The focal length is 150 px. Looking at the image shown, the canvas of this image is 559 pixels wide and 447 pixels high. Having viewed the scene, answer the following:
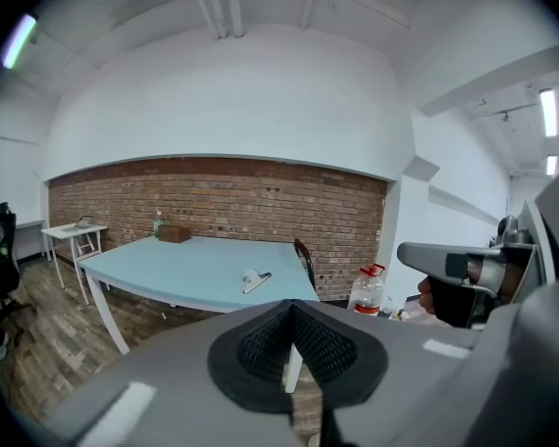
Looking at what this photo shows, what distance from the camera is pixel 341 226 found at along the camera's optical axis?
4.116 feet

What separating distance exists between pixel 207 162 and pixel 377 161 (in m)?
1.442

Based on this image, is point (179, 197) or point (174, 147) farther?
point (179, 197)

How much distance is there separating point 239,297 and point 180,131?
1.285 meters

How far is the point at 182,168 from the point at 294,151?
0.957 meters

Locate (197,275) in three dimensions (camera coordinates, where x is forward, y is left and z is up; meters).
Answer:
(0.575, 0.354, -0.223)

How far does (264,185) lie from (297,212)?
0.352 m

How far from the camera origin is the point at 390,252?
1126 mm

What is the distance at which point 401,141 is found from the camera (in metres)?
0.998

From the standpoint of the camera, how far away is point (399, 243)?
43.34 inches

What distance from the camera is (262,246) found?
3.591 ft

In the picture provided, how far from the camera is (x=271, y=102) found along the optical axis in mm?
971

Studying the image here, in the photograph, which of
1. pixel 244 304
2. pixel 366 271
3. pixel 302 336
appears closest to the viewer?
pixel 302 336

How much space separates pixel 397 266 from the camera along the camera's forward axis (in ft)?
3.693

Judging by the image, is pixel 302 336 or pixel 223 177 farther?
pixel 223 177

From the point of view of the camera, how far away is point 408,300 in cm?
136.1

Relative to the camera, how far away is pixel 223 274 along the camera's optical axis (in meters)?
0.618

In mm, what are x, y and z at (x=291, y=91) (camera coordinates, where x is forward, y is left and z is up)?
(963, -81, 1069)

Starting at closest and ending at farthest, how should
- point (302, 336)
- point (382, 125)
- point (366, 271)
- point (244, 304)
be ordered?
point (302, 336), point (244, 304), point (366, 271), point (382, 125)

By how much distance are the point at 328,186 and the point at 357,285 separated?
0.845 metres

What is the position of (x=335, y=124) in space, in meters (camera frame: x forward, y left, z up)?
(1.012, -0.441, 0.810)

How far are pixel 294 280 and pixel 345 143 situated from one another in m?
1.096

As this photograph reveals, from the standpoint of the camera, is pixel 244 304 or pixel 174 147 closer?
pixel 244 304
